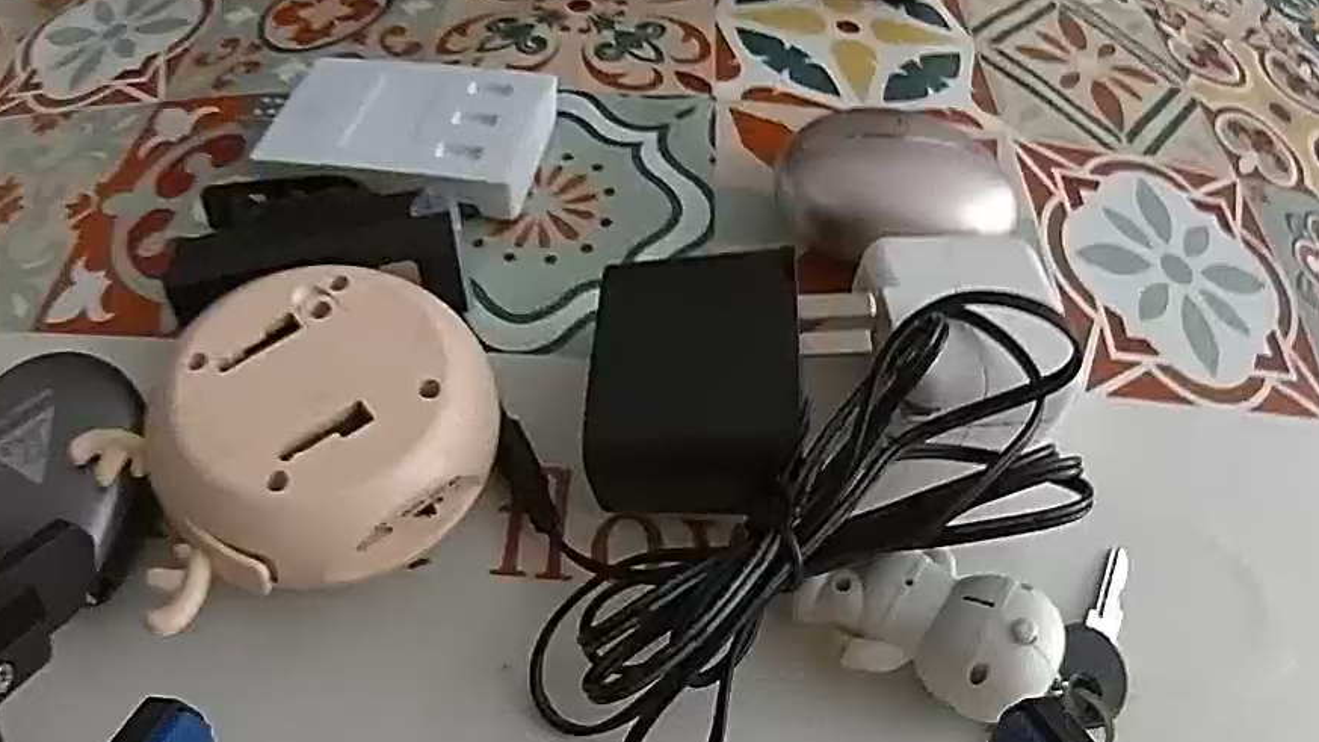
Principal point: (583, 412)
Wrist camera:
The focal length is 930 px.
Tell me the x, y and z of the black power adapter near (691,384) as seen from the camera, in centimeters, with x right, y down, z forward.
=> [1.7, -1.0, 17.3]
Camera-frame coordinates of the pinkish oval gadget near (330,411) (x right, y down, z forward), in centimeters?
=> [-4.9, -0.5, 16.6]
